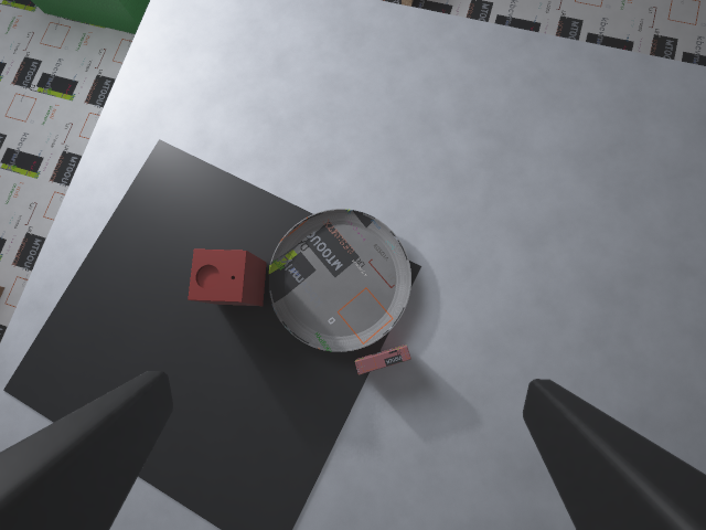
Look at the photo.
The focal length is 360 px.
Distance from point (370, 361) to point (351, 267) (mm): 122
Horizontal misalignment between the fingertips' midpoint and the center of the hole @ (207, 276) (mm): 195
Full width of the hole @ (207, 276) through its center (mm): 27
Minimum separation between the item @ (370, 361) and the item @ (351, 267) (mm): 11
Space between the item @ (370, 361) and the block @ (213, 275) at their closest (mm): 139
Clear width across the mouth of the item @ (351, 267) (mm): 179
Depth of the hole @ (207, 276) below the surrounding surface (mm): 4
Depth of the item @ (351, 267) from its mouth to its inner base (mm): 12
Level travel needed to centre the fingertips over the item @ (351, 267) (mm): 88
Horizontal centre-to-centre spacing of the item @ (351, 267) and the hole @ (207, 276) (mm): 142
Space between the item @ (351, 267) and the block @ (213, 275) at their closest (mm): 9
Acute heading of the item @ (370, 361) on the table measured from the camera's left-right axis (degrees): 16
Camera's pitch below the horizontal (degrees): 80
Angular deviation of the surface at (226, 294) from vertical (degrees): 90
